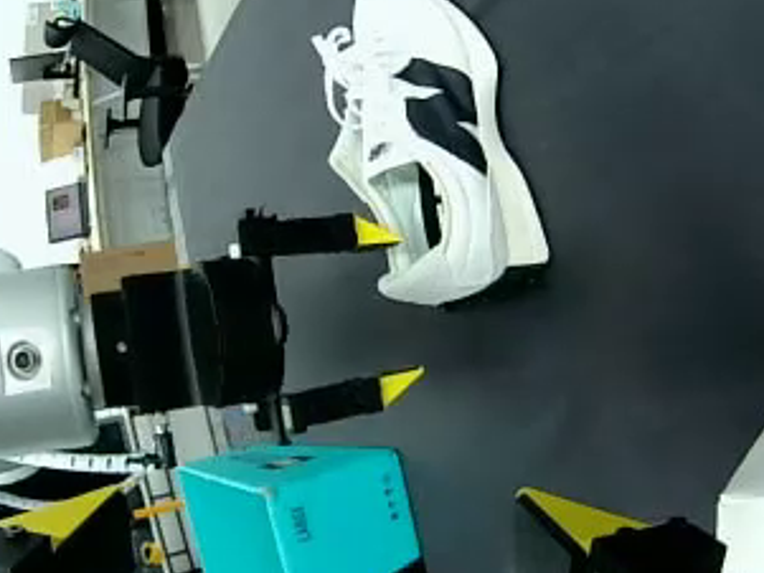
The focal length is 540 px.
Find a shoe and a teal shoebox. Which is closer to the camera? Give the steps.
Shoe: pixel (409, 74), depth ≈ 36.8 cm
Teal shoebox: pixel (303, 526), depth ≈ 48.2 cm
Compare the depths: 36.8 < 48.2
Closer to the camera: shoe
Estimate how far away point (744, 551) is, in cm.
13.2
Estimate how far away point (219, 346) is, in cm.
22.8
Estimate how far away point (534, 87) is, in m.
0.349
